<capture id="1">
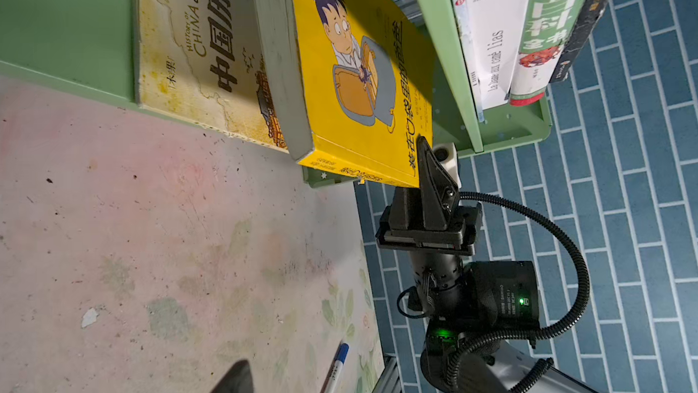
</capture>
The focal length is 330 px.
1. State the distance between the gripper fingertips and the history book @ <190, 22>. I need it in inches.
Roughly 8.0 inches.
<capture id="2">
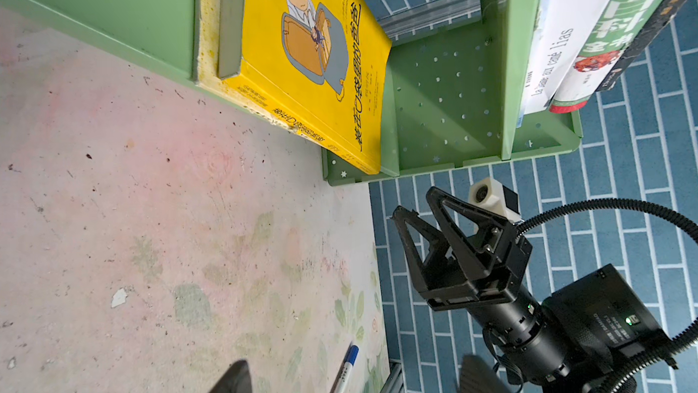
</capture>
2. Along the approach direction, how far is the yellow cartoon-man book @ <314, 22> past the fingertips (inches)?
Roughly 8.6 inches.
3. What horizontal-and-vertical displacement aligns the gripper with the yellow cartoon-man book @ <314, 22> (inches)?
Left 1.1 inches / up 2.9 inches.
